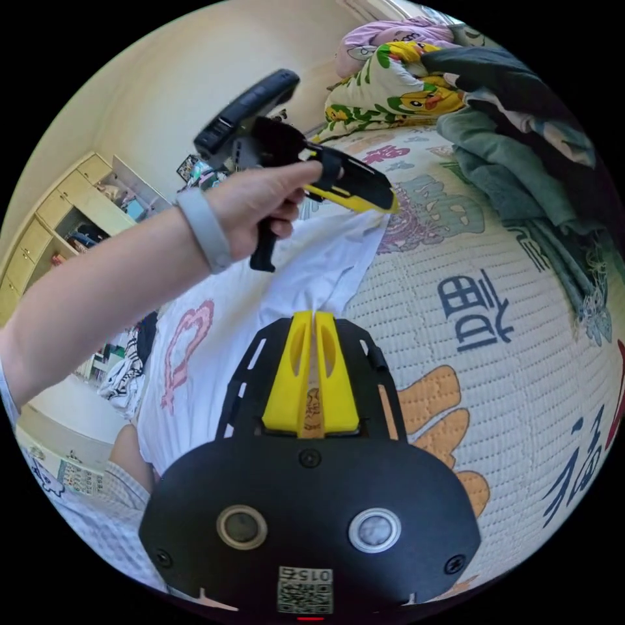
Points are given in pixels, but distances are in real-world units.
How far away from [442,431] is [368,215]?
283mm

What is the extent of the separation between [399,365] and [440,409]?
5.0 cm

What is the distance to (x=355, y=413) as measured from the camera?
0.06 m

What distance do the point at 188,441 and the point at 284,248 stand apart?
1.282 feet

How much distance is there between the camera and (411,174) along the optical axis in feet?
0.82

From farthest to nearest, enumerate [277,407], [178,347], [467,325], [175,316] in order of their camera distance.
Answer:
[175,316]
[178,347]
[467,325]
[277,407]

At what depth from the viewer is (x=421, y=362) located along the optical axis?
13.4 centimetres

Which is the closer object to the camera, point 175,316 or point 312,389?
point 312,389

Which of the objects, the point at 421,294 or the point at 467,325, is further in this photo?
the point at 421,294

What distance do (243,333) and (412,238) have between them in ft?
0.89

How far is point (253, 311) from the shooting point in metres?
0.28

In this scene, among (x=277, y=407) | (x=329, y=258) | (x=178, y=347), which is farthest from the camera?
(x=178, y=347)

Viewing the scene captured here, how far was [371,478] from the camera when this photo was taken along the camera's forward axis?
0.04 metres

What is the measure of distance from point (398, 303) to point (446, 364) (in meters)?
0.07

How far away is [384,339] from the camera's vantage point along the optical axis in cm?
15.8

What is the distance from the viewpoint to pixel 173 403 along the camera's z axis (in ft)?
1.01

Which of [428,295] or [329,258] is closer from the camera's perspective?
[428,295]

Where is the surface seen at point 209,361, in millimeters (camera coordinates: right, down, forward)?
(-187, 74, 288)

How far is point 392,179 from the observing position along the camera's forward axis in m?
0.27

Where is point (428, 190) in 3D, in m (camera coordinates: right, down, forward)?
(0.178, -0.201, 0.213)

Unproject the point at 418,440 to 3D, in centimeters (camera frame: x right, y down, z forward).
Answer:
(8.0, 9.3, 10.9)

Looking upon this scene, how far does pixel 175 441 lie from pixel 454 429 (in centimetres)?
44.7

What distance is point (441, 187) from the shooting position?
0.665 feet
